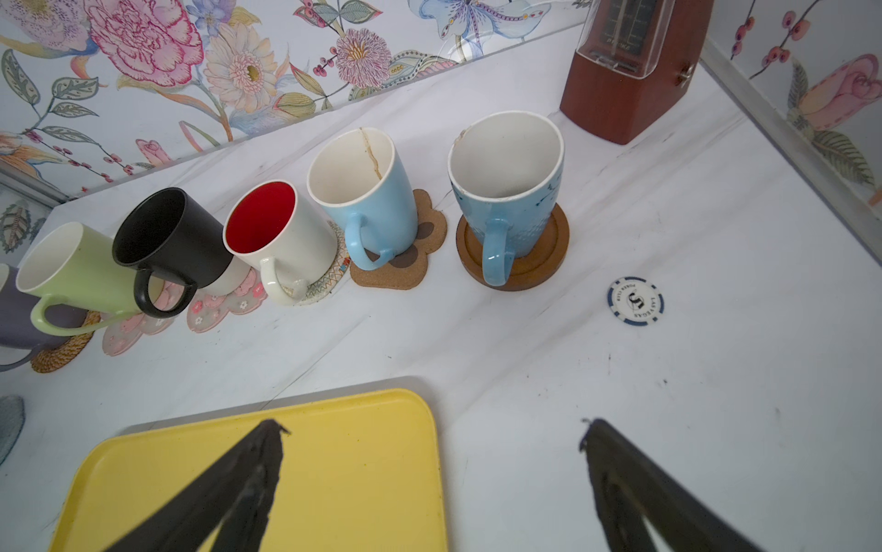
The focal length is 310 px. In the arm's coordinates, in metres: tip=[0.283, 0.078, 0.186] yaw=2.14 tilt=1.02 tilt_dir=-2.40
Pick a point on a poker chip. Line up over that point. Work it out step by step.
Poker chip: pixel (636, 301)
Going straight down, the gripper lands at: (488, 446)
Offset right in the image ≈ 0.133 m
Offset up in the image ≈ 0.097 m
Image right, in the arm's axes = (cos(yaw), sin(yaw)) = (cos(2.14), sin(2.14)) = (-0.539, 0.842)
Image up, in the arm's axes = (-sin(yaw), cos(yaw)) = (-0.842, -0.539)
Move = offset right · image right + offset up · image up = 0.133 · (-0.539, 0.842) + 0.097 · (-0.842, -0.539) = (-0.153, 0.060) m
New position = tip + move = (0.283, 0.078) + (-0.153, 0.060) = (0.130, 0.138) m
Distance to move = √((-0.153)² + 0.060²) = 0.164 m
Lined up before the move (within 0.02 m)? 0.164 ≥ 0.02, so no
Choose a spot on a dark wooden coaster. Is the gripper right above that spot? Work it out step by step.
Dark wooden coaster: pixel (539, 258)
Going straight down, the gripper lands at: (488, 446)
Offset right in the image ≈ 0.064 m
Offset up in the image ≈ 0.142 m
Image right, in the arm's axes = (cos(yaw), sin(yaw)) = (cos(2.14), sin(2.14)) = (-0.539, 0.842)
Image up, in the arm's axes = (-sin(yaw), cos(yaw)) = (-0.842, -0.539)
Move = offset right · image right + offset up · image up = 0.064 · (-0.539, 0.842) + 0.142 · (-0.842, -0.539) = (-0.154, -0.023) m
New position = tip + move = (0.283, 0.078) + (-0.154, -0.023) = (0.129, 0.055) m
Distance to move = √((-0.154)² + (-0.023)²) = 0.156 m
Lined up (within 0.02 m)? 0.156 ≥ 0.02, so no
